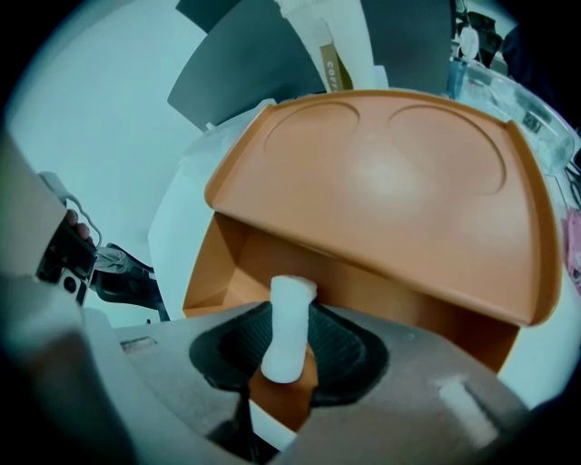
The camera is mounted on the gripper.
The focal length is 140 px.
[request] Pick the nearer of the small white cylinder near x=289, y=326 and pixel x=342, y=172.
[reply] pixel x=342, y=172
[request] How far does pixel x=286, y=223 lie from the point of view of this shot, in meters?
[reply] 0.078
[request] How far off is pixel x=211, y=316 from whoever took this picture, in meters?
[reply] 0.064
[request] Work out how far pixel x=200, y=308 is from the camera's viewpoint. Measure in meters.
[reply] 0.130
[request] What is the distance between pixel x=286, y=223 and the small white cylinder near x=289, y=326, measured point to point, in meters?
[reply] 0.080
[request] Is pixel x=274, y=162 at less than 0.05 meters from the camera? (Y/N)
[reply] N
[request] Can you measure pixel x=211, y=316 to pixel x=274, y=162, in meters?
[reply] 0.113
